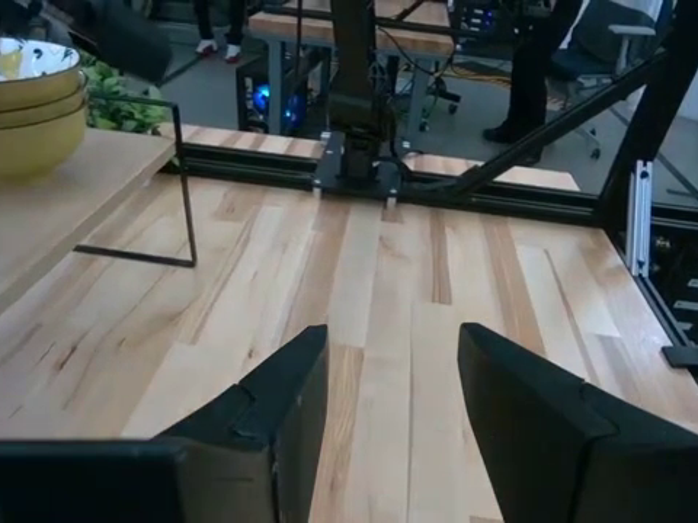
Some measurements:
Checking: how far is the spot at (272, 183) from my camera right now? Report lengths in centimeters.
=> 71.7
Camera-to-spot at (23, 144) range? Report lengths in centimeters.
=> 31.9
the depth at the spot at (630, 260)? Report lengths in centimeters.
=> 61.0
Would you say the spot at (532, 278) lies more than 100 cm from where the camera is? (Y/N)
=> N.
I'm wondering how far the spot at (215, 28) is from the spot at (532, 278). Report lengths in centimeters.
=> 455.9
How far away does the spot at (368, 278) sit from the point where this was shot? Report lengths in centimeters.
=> 55.0
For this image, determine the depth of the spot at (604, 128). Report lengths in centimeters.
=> 345.5
